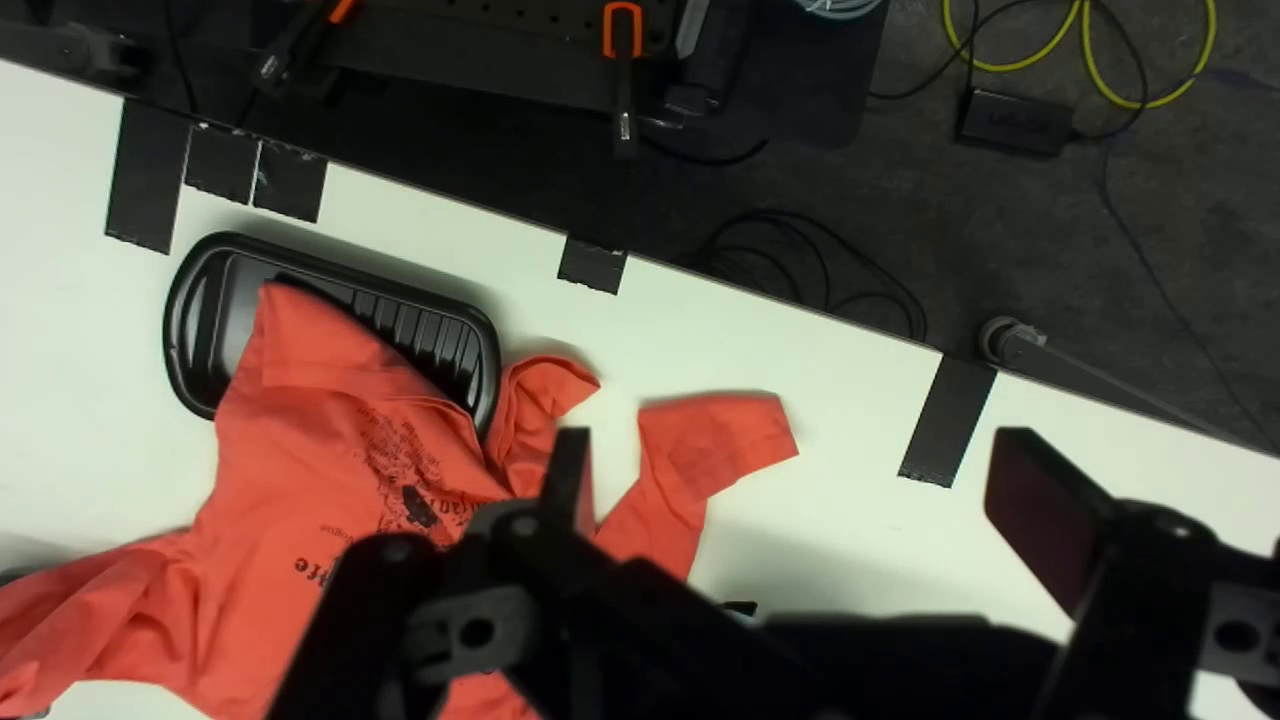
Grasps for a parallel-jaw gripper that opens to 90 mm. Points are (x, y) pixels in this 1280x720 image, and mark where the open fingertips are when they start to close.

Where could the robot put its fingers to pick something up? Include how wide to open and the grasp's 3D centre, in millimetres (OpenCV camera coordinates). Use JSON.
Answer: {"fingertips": [[695, 444], [723, 497]], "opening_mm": 51, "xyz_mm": [54, 89, 606]}

